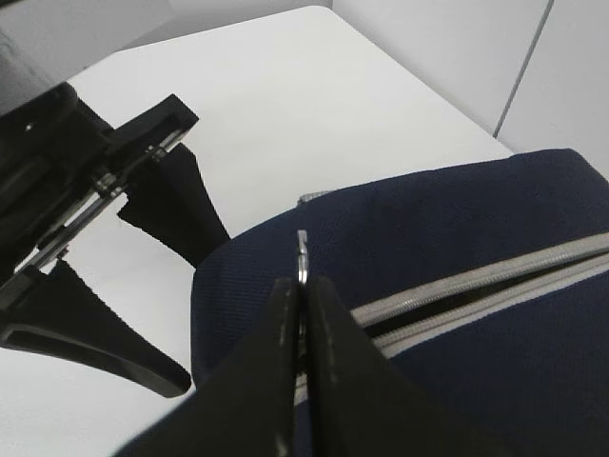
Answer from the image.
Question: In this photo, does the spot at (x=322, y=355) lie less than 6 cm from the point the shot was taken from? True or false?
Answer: False

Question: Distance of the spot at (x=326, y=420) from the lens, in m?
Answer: 0.063 m

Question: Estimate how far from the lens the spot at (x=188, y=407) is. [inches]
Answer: 2.6 in

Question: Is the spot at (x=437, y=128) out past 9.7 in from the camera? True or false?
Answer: True

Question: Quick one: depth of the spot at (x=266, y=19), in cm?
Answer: 77.6 cm

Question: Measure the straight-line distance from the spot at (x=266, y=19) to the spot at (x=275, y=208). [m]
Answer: 0.422 m

